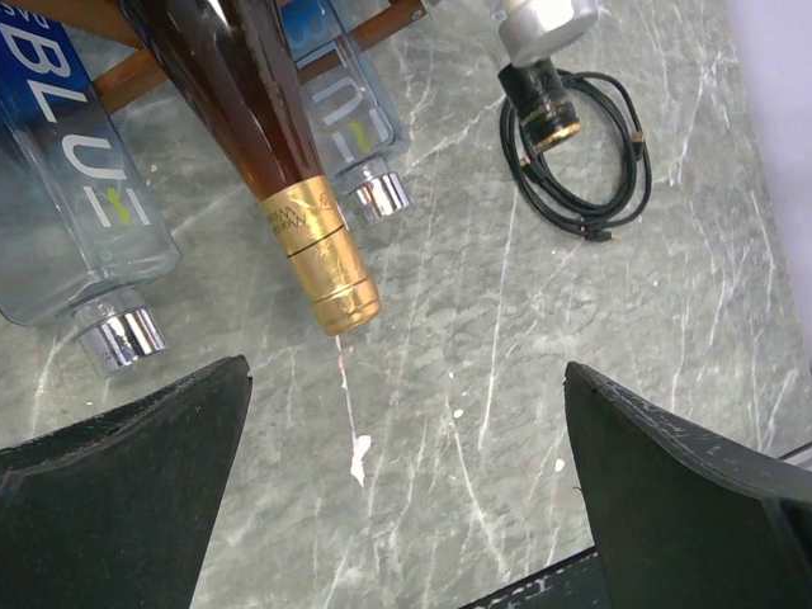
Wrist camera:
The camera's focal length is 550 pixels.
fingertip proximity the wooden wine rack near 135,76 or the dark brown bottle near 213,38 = The dark brown bottle
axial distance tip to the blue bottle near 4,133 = 4 inches
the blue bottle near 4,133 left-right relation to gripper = Left
